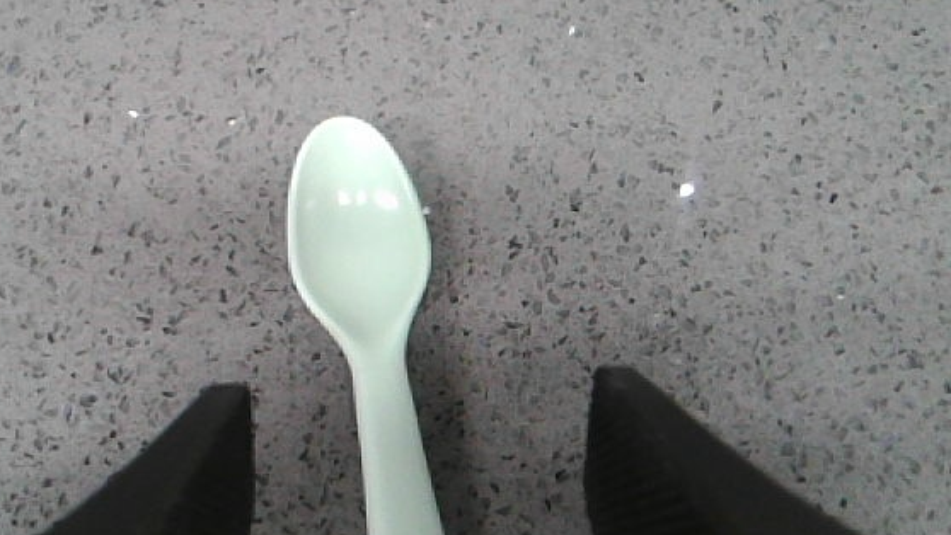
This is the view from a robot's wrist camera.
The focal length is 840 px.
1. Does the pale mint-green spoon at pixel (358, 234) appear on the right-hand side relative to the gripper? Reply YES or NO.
NO
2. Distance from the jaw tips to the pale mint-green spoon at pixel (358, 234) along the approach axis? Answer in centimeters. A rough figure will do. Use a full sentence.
Ignoring sideways offset, the pale mint-green spoon at pixel (358, 234) is ahead of the fingertips along the gripper's pointing direction by 8 cm.
